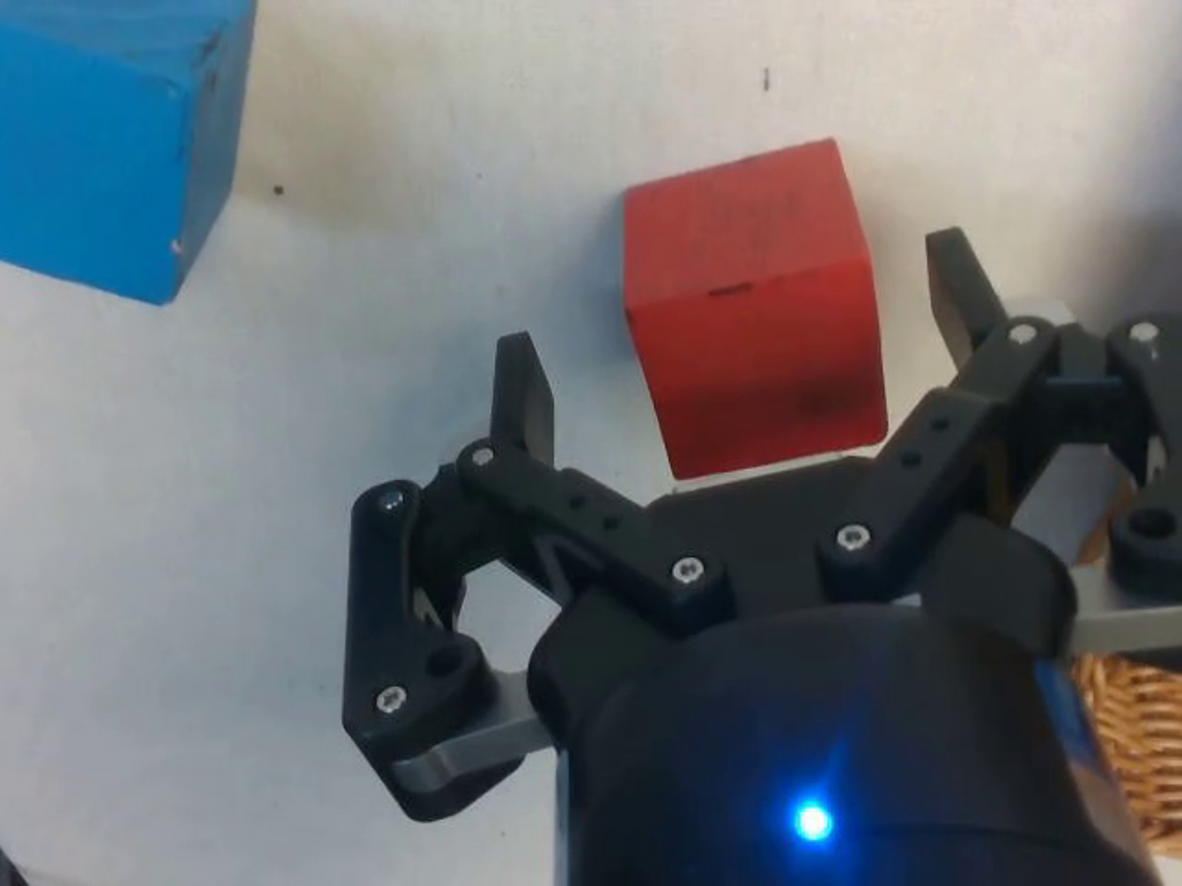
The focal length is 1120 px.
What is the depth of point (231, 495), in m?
0.329
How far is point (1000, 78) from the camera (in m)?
0.243
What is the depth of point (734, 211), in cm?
24.0
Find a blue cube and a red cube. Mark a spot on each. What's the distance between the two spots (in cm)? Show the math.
Blue cube: at (113, 141), depth ≈ 20.2 cm
Red cube: at (748, 301), depth ≈ 22.1 cm
Difference across the image ≈ 11.9 cm
Depth difference = 22.1 - 20.2 = 1.9 cm
Distance = sqrt(difference across the image^2 + depth difference^2) = sqrt(11.9^2 + 1.9^2) = 12.1 cm
